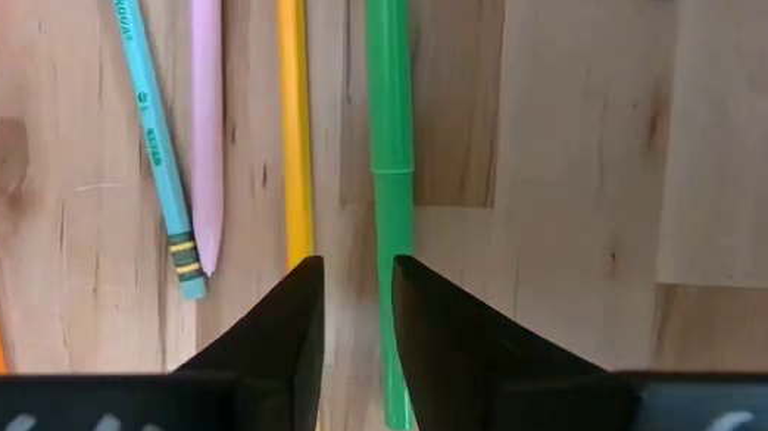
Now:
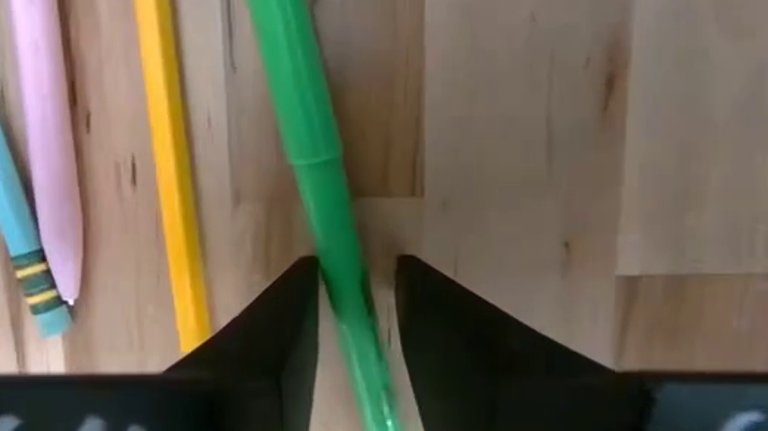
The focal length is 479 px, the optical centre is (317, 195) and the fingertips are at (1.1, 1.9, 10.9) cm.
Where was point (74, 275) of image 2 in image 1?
[213, 253]
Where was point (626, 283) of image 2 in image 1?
[664, 289]
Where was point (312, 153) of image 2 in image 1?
[392, 165]
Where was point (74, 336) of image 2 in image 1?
[205, 302]
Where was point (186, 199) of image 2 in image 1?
[305, 198]
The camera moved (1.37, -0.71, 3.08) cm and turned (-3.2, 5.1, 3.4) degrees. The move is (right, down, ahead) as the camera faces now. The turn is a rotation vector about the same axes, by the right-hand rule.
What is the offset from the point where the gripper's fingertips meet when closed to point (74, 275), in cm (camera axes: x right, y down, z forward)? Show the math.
Match in image 1: (213, 253)
Lens distortion: small
Corrected for the turn = (213, 253) rotated by (3.2, -5.1, -3.4) degrees = (171, 234)
Parallax in x = 171 - 74 = 97 px
Pixels from centre = 171 - 317 = -146 px
Depth = (focal length * move right - pixels from centre * move ahead) / parallax = (479 * 1.37 - (-146) * 3.08) / 97 = (656.23 - (-449.68)) / 97 = 1105.91 / 97 = 11.4 cm
Right of the camera = (x - centre x) * depth / focal length = (74 - 317) * 11.4 / 479 = -5.8 cm
Down from the camera = (y - centre y) * depth / focal length = (275 - 195) * 11.4 / 479 = 1.9 cm
Offset = (right, down, depth) - fingertips = (-5.8, 1.9, 11.4) - (1.1, 1.9, 10.9) = (-6.9, 0.0, 0.5) cm
Between the fingers? no
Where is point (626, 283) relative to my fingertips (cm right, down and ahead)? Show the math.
Match in image 1: (664, 289)
Lens distortion: small
Corrected for the turn = (664, 289) rotated by (3.2, -5.1, -3.4) degrees = (604, 239)
Parallax in y = 239 - 283 = -44 px
Pixels from centre = 239 - 195 = 44 px
Depth = (focal length * move down - pixels from centre * move ahead) / parallax = (479 * (-0.71) - 44 * 3.08) / (-44) = (-340.09 - 135.52) / (-44) = -475.61 / (-44) = 10.8 cm
Right of the camera = (x - centre x) * depth / focal length = (626 - 317) * 10.8 / 479 = 7.0 cm
Down from the camera = (y - centre y) * depth / focal length = (283 - 195) * 10.8 / 479 = 2.0 cm
Offset = (right, down, depth) - fingertips = (7.0, 2.0, 10.8) - (1.1, 1.9, 10.9) = (5.9, 0.1, -0.1) cm
Between the fingers? no
